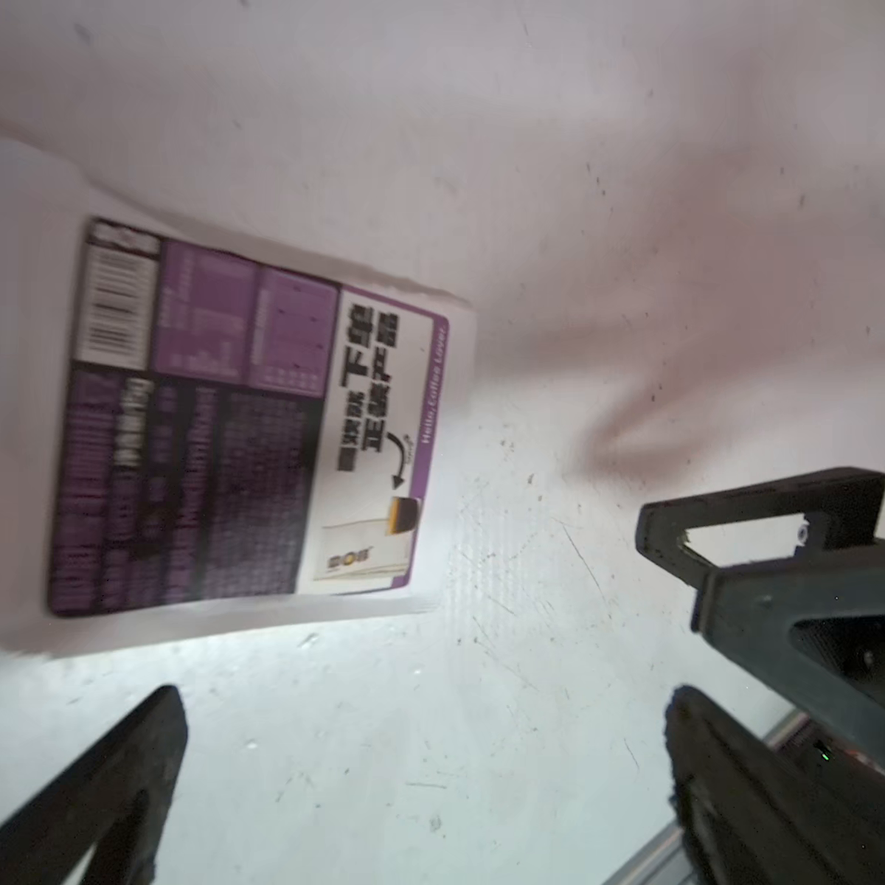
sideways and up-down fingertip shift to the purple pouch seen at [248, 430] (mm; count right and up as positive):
[-45, 31]
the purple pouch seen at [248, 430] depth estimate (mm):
129
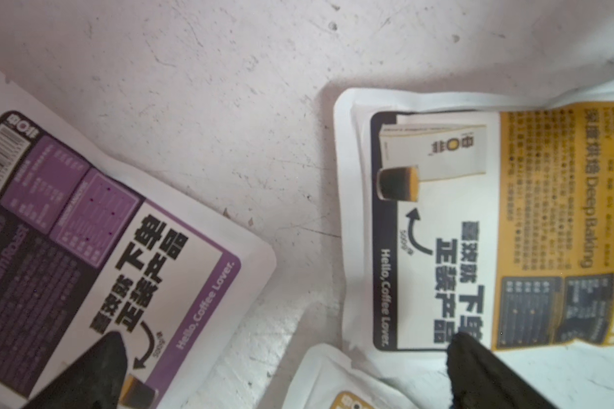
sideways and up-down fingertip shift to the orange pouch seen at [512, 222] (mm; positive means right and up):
[75, 23]
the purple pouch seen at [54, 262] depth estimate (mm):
113
